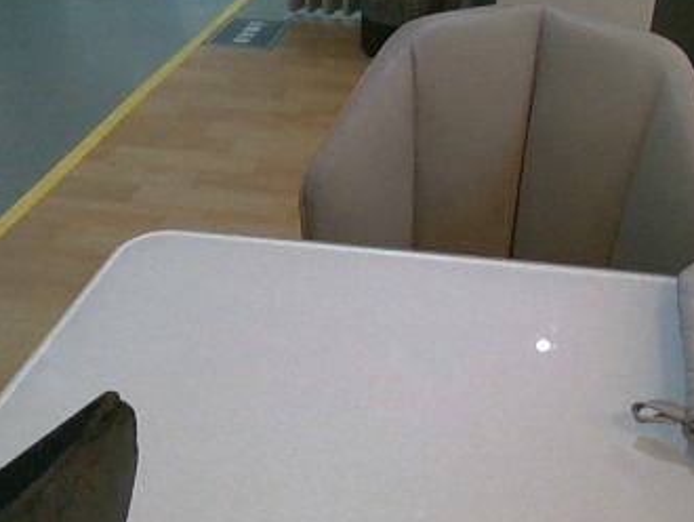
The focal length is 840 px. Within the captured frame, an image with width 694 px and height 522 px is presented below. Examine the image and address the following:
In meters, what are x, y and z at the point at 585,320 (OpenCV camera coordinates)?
(0.208, 0.052, 0.719)

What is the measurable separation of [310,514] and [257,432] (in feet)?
0.290

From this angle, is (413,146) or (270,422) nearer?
(270,422)

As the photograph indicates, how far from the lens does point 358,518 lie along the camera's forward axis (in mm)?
539

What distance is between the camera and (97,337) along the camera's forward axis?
0.712m

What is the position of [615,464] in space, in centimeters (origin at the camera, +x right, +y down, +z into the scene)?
(18.7, 14.1, 57.3)

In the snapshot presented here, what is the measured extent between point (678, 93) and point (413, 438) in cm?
50.8

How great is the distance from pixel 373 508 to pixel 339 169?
46.1cm

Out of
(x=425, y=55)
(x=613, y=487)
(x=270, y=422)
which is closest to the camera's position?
(x=613, y=487)

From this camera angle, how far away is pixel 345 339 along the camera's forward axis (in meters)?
0.704

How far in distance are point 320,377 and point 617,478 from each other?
0.235 m

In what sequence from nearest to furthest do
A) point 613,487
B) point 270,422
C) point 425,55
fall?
point 613,487 < point 270,422 < point 425,55

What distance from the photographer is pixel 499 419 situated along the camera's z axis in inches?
24.21

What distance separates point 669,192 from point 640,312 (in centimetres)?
21.8

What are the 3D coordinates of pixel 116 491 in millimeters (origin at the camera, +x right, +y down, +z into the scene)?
(-26, 26, 97)

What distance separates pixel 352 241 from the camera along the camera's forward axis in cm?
96.8

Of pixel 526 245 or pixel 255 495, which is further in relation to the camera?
pixel 526 245

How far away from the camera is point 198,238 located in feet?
2.793

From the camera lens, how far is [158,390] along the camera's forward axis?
653mm

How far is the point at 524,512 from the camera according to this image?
54.0 cm

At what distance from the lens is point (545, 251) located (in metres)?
0.985

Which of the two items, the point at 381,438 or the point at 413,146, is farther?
the point at 413,146

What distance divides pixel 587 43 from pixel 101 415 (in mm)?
883
